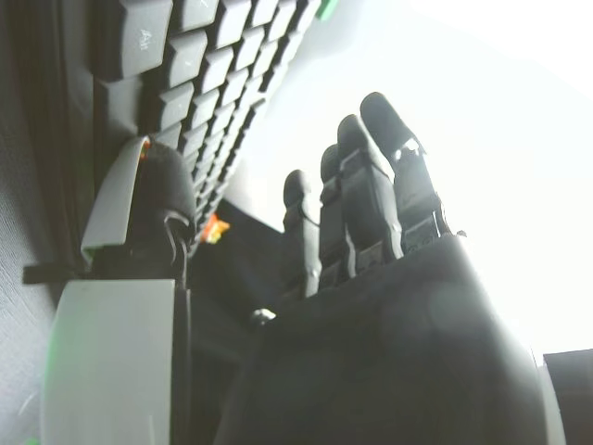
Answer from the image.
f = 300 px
[INFO] distance from camera to pixel x=104, y=14 (m): 0.062
[INFO] sensor-to-pixel x=102, y=33 distance (m): 0.066
